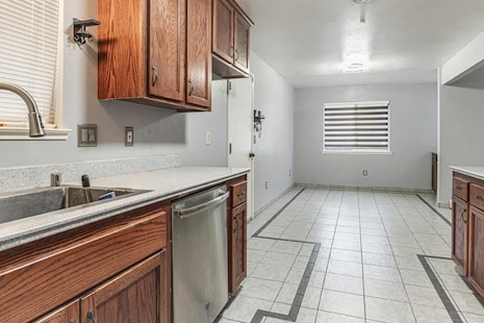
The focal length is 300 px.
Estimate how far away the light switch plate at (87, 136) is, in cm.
163.7
